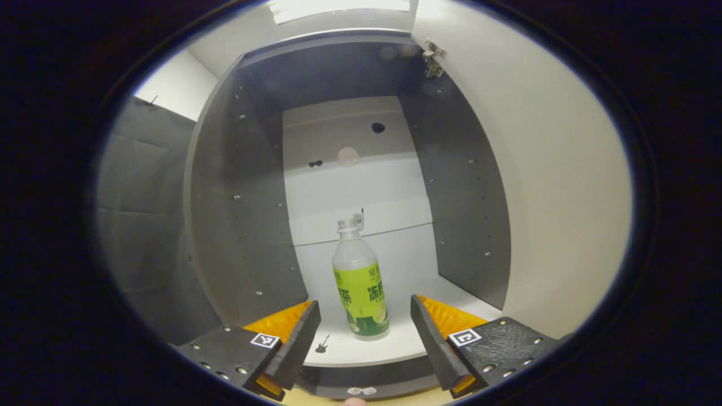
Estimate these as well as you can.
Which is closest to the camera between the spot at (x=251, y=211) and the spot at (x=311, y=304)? the spot at (x=311, y=304)
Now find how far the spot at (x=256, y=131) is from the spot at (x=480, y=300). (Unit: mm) approximately 606 mm
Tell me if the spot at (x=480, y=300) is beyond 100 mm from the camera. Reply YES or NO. YES
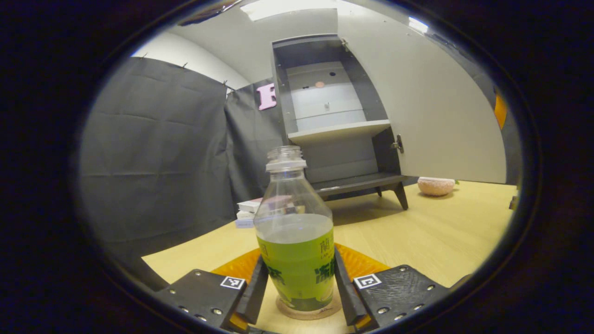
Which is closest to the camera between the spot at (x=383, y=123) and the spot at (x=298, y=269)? the spot at (x=298, y=269)
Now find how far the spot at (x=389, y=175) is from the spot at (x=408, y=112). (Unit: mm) approximately 267 mm
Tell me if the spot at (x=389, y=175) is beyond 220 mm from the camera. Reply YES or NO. YES
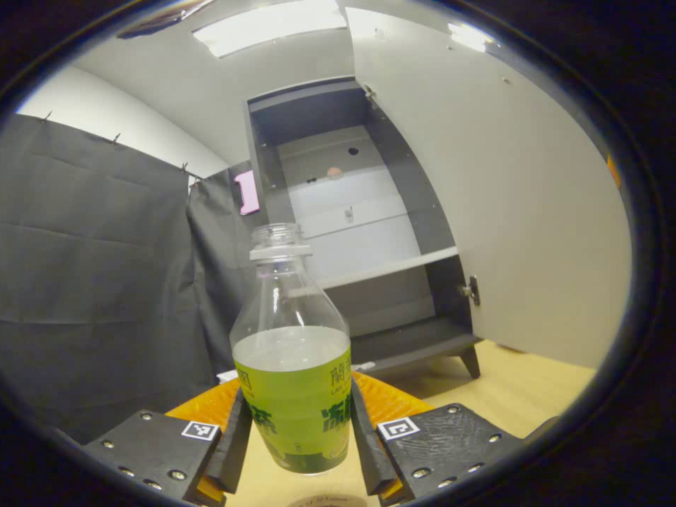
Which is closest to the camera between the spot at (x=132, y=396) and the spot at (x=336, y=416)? the spot at (x=336, y=416)
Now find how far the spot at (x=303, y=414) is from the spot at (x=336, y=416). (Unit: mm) approximately 21 mm
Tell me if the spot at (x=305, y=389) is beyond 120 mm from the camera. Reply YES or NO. NO
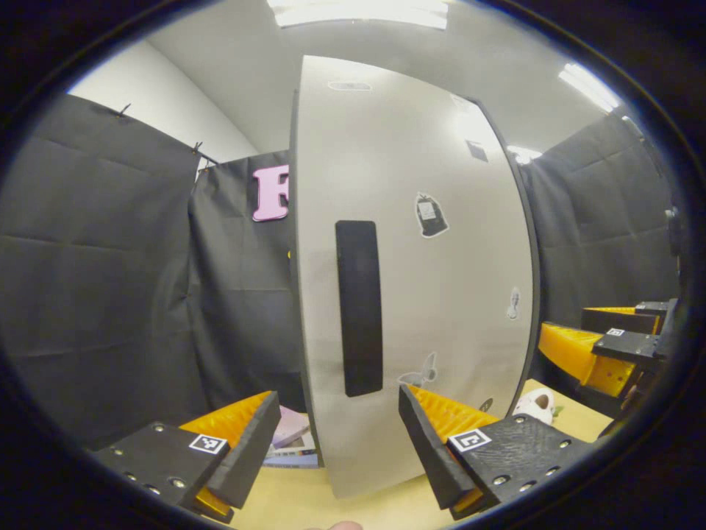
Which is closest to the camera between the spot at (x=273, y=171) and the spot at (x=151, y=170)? the spot at (x=151, y=170)
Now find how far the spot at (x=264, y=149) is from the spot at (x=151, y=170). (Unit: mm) approximately 2092 mm
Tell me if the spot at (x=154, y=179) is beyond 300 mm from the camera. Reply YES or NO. YES
